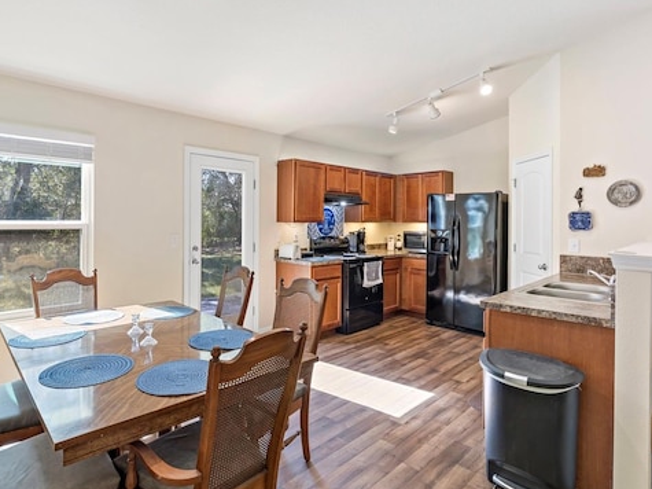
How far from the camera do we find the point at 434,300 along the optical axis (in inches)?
217

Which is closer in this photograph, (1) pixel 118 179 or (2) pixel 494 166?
(1) pixel 118 179

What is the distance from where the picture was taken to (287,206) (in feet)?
16.0

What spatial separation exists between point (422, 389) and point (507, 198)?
2904 millimetres

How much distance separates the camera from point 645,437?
188cm

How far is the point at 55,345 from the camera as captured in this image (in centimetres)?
189

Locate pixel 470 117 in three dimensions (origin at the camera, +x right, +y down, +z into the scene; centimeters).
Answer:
(185, -163, 544)

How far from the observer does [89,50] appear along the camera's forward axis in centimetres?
268

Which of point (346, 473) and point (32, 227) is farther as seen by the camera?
point (32, 227)

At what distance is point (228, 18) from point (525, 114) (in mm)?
3109

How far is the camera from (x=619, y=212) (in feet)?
11.1

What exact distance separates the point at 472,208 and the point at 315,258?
2.04 m

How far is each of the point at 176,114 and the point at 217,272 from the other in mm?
1627

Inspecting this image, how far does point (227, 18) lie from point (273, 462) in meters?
2.44

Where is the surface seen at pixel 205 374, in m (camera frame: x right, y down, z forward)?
(-0.49, 0.52, 1.61)

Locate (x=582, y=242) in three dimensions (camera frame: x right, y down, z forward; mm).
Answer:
(2163, -12, 3581)

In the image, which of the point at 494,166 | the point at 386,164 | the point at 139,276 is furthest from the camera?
the point at 386,164

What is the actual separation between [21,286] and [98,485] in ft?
7.86

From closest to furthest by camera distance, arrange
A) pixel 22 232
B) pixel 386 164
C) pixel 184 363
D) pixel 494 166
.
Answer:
pixel 184 363 → pixel 22 232 → pixel 494 166 → pixel 386 164

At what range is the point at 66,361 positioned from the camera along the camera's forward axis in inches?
66.3

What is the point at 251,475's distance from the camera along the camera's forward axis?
4.79 ft

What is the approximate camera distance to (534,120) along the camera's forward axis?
13.5 ft
